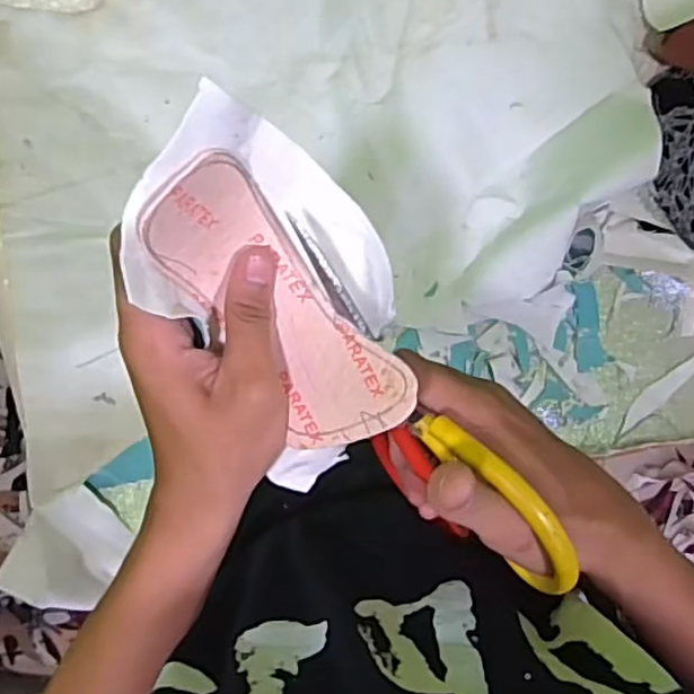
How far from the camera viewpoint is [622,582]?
12.60 inches

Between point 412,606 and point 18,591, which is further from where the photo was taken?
point 18,591

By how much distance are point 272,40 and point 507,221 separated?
0.27 m

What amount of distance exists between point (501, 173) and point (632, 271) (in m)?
0.16

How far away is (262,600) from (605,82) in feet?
1.90

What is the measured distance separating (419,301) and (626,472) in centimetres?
100.0

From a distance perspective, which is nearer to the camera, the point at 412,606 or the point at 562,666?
the point at 562,666

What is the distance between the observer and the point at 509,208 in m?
0.69

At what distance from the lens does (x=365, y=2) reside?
681 millimetres

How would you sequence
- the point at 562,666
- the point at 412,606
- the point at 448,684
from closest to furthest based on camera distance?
the point at 448,684, the point at 562,666, the point at 412,606

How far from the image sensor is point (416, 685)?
26.2 centimetres

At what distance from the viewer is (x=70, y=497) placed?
0.67 metres

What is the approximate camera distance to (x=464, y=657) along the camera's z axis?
0.28 m

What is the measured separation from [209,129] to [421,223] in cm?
44.3

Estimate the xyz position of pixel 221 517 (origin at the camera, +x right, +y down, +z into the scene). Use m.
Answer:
(-0.056, 0.077, 0.322)

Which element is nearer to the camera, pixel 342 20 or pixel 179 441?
pixel 179 441

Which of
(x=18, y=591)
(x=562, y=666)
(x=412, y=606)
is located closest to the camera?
(x=562, y=666)

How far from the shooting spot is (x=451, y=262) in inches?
27.11

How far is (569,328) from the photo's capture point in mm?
707

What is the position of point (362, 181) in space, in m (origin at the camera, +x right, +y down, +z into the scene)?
(0.016, -0.151, 0.686)

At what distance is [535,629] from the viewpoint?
1.077 ft

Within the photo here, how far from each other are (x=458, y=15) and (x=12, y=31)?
390 millimetres

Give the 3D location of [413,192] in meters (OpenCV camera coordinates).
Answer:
(0.062, -0.140, 0.682)
